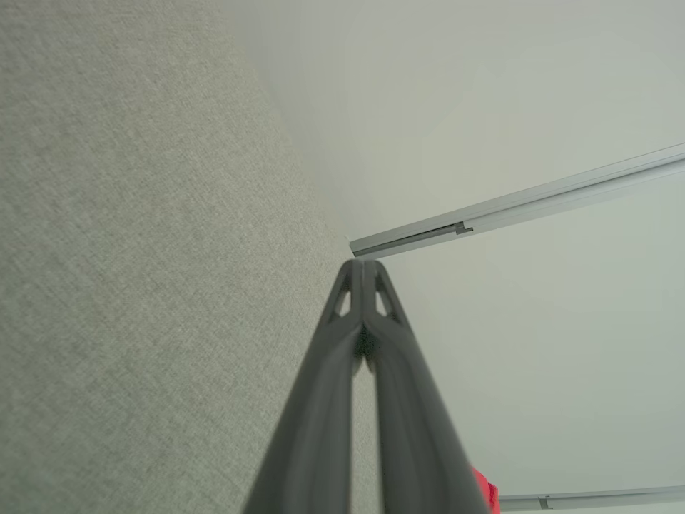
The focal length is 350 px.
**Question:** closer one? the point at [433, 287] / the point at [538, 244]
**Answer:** point at [538, 244]

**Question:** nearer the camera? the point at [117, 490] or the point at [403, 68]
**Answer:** point at [117, 490]

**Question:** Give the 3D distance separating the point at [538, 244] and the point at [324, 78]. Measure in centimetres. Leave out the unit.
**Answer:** 52.9

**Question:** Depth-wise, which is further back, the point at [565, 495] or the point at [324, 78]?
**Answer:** point at [565, 495]

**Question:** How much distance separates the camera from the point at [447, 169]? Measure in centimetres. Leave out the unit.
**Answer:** 64.9

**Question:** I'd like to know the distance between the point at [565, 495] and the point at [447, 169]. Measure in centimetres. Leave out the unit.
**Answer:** 112.1

